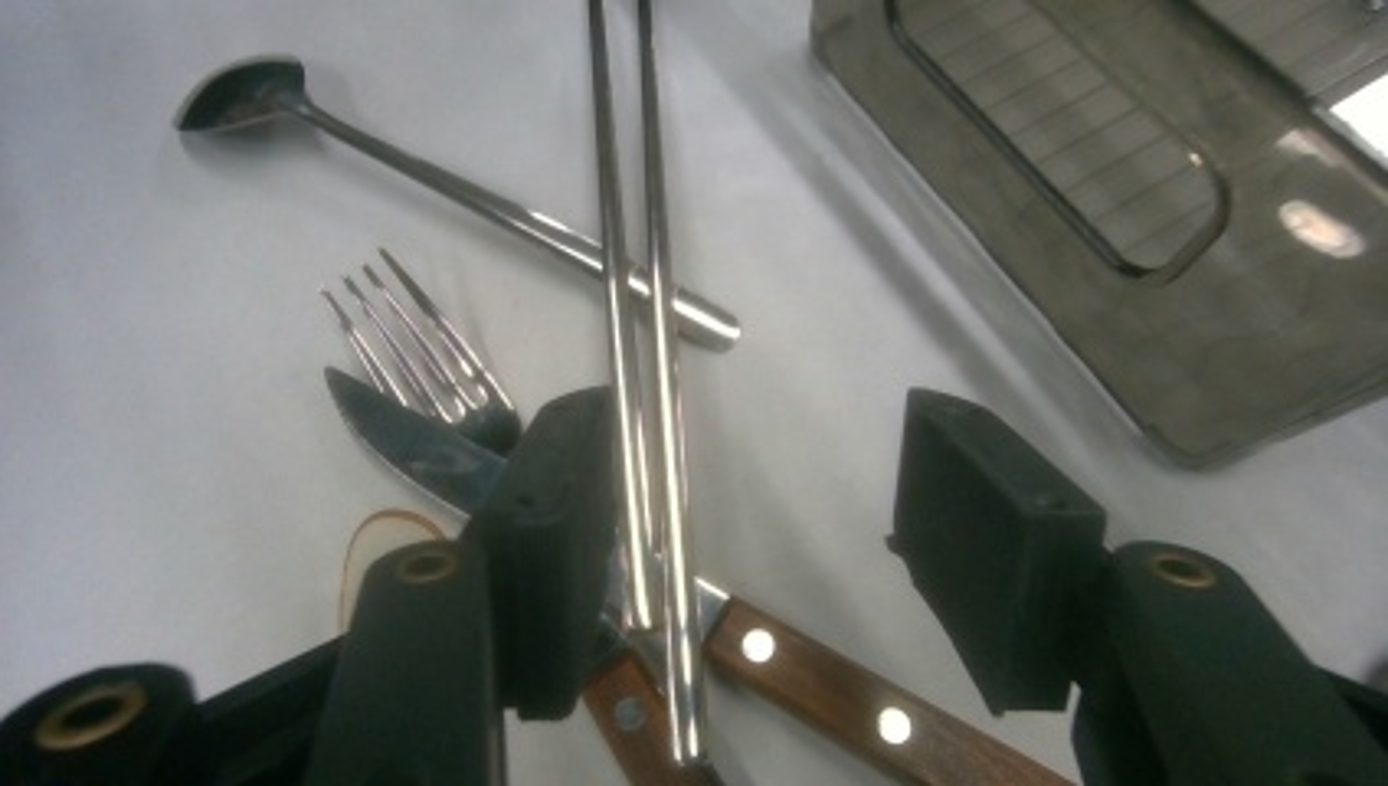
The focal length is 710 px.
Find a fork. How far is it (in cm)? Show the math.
Pixel: (440, 384)
Endpoints: (387, 394), (459, 332)
Size in the image = √((459 − 387)² + (394 − 332)²) = 95 px
Actual size ≈ 2.3 cm
Depth = focal length × actual size ÷ size in the image = 710 × 2.3 ÷ 95 = 17.2 cm
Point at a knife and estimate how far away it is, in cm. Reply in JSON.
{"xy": [895, 728], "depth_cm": 12.7}
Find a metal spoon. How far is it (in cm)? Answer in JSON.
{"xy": [253, 93], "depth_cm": 19.5}
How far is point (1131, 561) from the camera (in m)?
0.066
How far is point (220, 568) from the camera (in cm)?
15.8
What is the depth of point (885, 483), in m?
0.154
